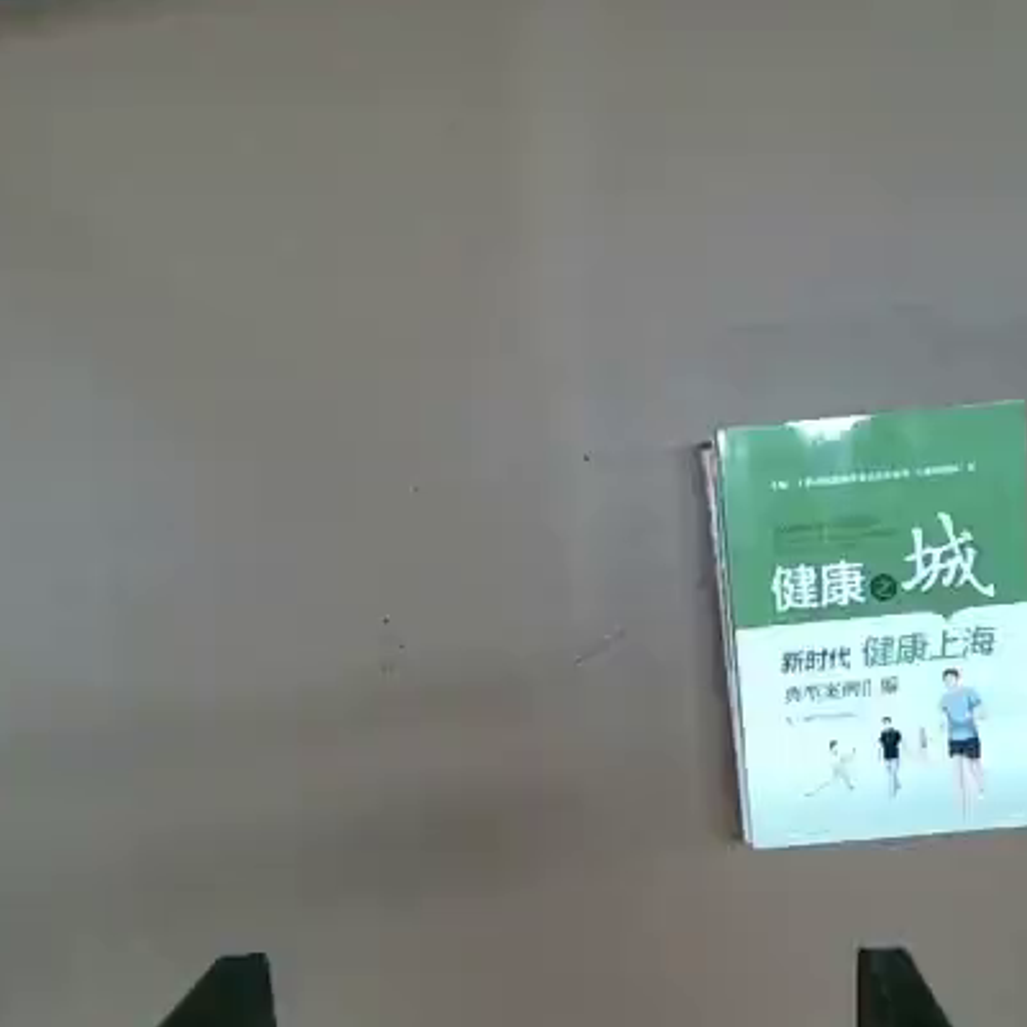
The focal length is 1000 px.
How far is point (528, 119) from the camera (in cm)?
58.2
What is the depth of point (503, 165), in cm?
58.4
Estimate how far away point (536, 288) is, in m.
0.588
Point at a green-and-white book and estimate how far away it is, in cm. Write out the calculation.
Pixel: (882, 623)
Endpoints: (863, 416), (900, 837)
Span in the image = √((900 − 863)² + (837 − 416)²) = 423 px
Actual span ≈ 23.9 cm
Distance from the camera = focal length × actual span ÷ span in the image = 1000 × 23.9 ÷ 423 = 56.5 cm
